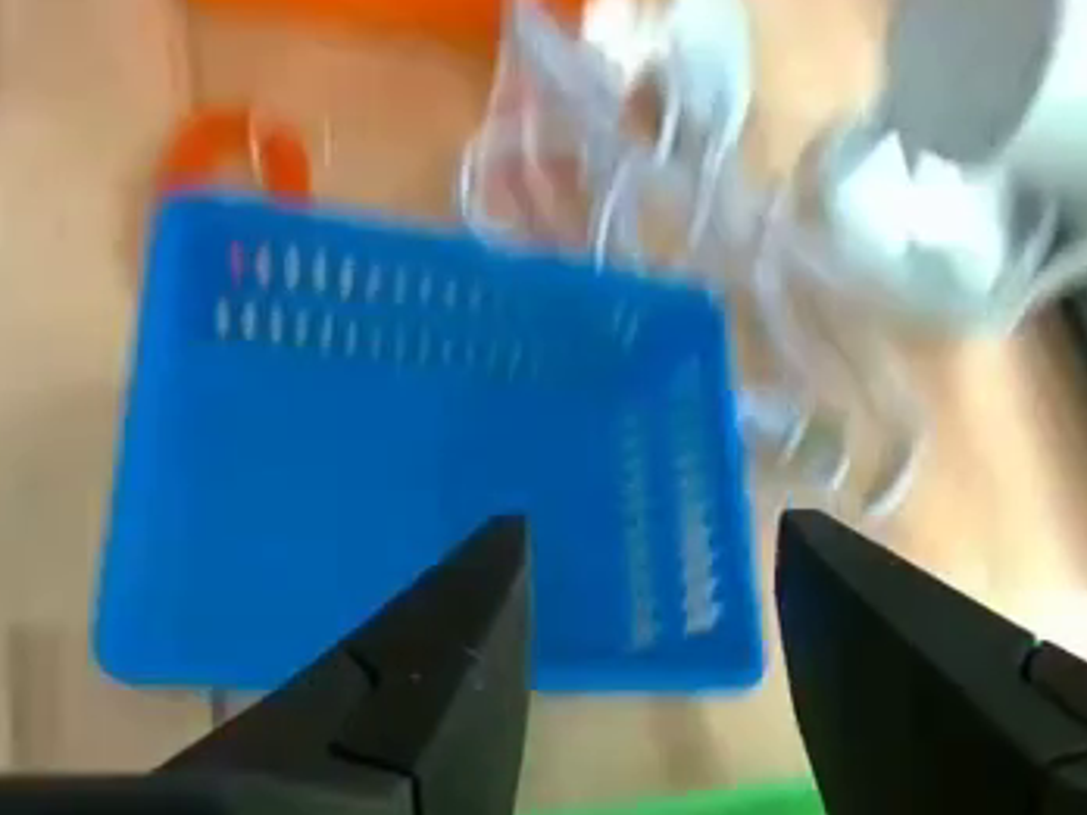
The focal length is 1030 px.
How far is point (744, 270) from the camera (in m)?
0.373
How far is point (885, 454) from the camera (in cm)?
37.5
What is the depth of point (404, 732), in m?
0.062
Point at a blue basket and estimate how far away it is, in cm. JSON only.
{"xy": [404, 382], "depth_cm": 30.2}
